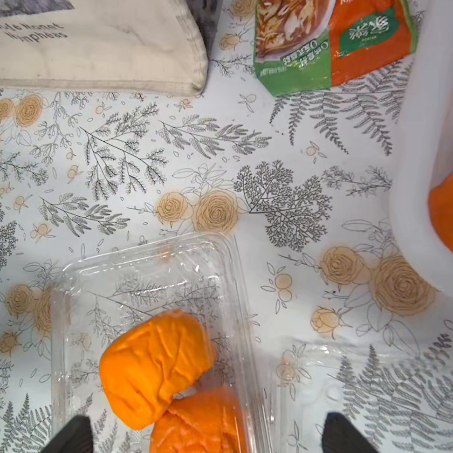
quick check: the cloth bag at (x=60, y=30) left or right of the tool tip left
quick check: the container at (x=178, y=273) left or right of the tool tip left
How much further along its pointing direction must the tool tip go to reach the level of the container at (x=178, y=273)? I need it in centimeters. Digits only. 16.8
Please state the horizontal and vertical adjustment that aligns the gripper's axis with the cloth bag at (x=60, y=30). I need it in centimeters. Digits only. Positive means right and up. (-13.5, 13.1)
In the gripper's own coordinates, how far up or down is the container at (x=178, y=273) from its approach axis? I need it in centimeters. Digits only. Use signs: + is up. -4.5
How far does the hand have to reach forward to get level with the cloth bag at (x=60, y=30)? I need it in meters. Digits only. 0.282
